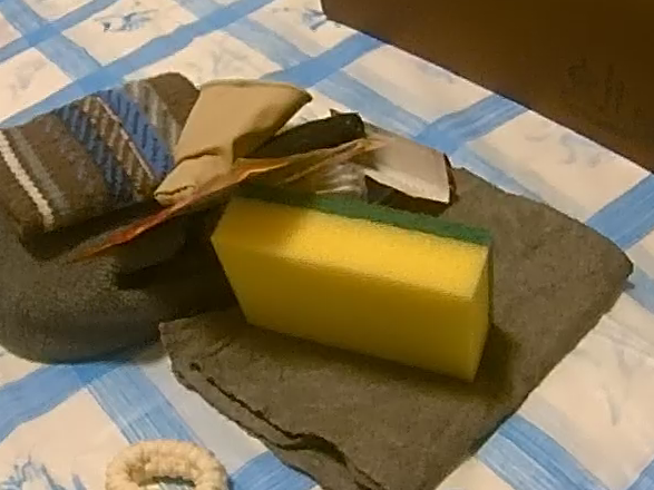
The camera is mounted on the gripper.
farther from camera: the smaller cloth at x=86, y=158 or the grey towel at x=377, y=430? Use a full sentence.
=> Measured from the camera, the farther of the smaller cloth at x=86, y=158 and the grey towel at x=377, y=430 is the smaller cloth.
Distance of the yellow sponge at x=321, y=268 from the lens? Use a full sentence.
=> In this image, the depth of the yellow sponge at x=321, y=268 is roughly 33.3cm.
